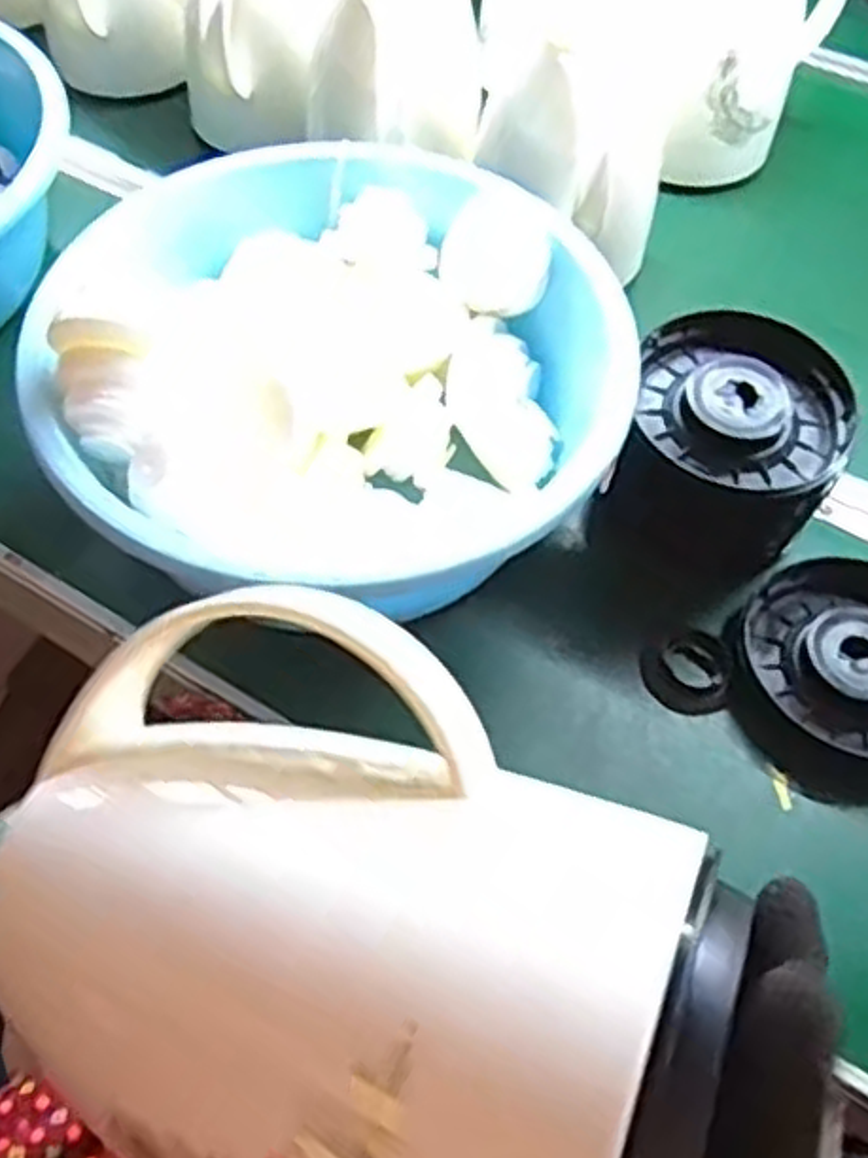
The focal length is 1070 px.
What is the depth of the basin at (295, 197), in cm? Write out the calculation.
Edges: (15, 380), (638, 380)
Actual size ~ 41.7 cm
Size in the image = 638 - 15 = 623 px
Distance from the camera = focal length * actual size / size in the image = 1070 * 41.7 / 623 = 71.6 cm
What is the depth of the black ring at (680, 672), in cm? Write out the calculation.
Edges: (640, 672), (732, 672)
Actual size ~ 5.9 cm
Size in the image = 732 - 640 = 92 px
Distance from the camera = focal length * actual size / size in the image = 1070 * 5.9 / 92 = 68.6 cm
